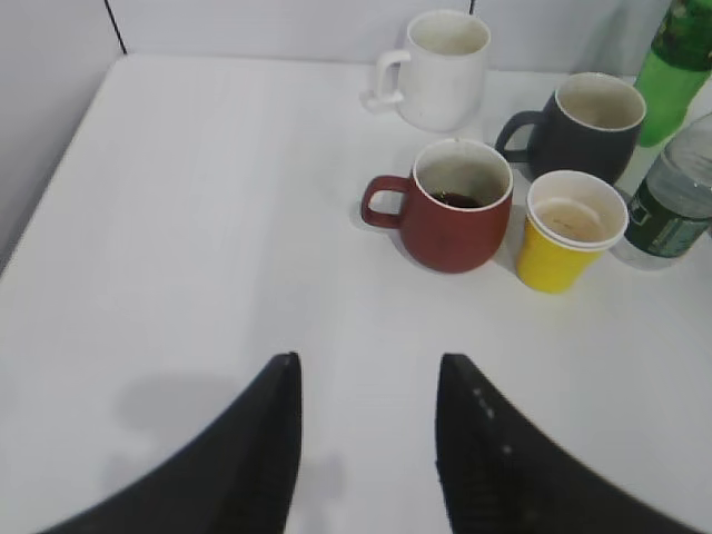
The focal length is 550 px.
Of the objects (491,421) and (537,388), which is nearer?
(491,421)

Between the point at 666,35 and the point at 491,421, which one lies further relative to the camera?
the point at 666,35

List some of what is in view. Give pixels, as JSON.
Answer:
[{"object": "red cup", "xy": [458, 205]}]

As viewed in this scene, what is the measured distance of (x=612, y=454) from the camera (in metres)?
0.375

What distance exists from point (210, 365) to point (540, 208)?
0.282 meters

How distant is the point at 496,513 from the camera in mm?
74

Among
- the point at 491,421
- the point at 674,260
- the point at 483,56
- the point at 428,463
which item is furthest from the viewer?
the point at 483,56

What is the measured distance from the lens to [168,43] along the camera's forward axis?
0.630m

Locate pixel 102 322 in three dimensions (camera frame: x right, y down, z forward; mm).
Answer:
(-197, 57, 428)

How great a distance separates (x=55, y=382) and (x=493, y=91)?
0.505 m

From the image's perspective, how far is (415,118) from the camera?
1.859 ft

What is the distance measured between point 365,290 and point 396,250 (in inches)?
1.98

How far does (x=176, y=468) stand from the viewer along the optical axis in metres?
0.075

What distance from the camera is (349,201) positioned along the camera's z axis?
1.674 feet

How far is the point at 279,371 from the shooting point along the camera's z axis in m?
0.105

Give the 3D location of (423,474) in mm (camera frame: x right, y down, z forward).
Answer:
(45, 150, 364)

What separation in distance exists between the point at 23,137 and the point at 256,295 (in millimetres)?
295

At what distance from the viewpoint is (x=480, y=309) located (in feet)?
1.451
